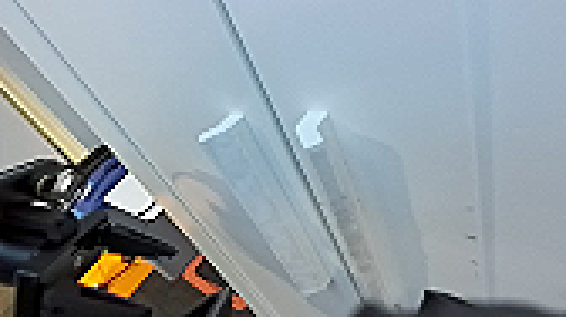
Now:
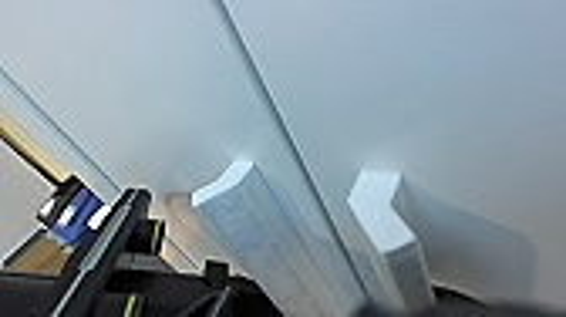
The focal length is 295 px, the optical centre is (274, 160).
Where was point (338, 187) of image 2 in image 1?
[294, 126]
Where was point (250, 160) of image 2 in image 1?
[240, 111]
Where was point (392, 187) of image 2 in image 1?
[320, 119]
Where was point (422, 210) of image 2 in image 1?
[340, 137]
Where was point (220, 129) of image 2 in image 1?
[221, 89]
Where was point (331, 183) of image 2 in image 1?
[290, 124]
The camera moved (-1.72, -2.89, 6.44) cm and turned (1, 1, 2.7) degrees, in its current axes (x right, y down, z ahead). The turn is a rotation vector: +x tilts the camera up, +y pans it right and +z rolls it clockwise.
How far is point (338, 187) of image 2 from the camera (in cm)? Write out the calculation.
Match in image 1: (294, 126)
Lens distortion: small
Without the rotation = (294, 126) rotated by (-1, -1, -2.7) degrees = (287, 130)
Shift in y = 130 − 187 = -57 px
Pixels from centre = 130 − 160 = -30 px
Depth = (focal length × move down − pixels from centre × move ahead) ÷ shift = (295 × (-2.89) − (-30) × 6.44) ÷ (-57) = (-852.55 − (-193.2)) ÷ (-57) = -659.35 ÷ (-57) = 11.6 cm
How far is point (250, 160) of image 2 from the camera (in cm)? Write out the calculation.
Match in image 1: (240, 111)
Lens distortion: small
Without the rotation = (240, 111) rotated by (-1, -1, -2.7) degrees = (233, 118)
Shift in y = 118 − 160 = -42 px
Pixels from centre = 118 − 160 = -42 px
Depth = (focal length × move down − pixels from centre × move ahead) ÷ shift = (295 × (-2.89) − (-42) × 6.44) ÷ (-42) = (-852.55 − (-270.48)) ÷ (-42) = -582.07 ÷ (-42) = 13.9 cm
